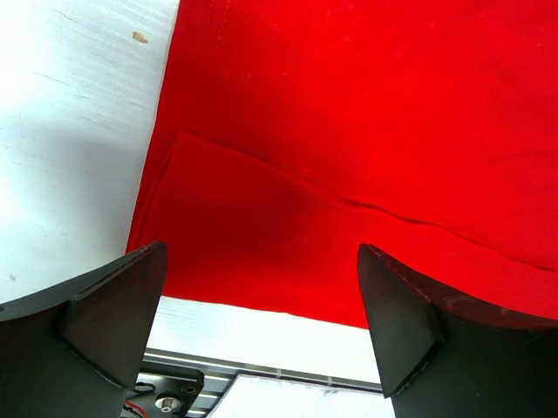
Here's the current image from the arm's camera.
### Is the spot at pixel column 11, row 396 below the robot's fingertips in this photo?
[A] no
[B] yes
[B] yes

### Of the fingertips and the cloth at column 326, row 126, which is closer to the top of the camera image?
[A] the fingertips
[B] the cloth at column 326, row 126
[B] the cloth at column 326, row 126

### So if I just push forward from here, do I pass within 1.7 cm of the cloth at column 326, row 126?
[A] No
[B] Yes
[A] No

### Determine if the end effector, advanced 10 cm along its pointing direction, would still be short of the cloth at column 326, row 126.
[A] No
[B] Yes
[A] No

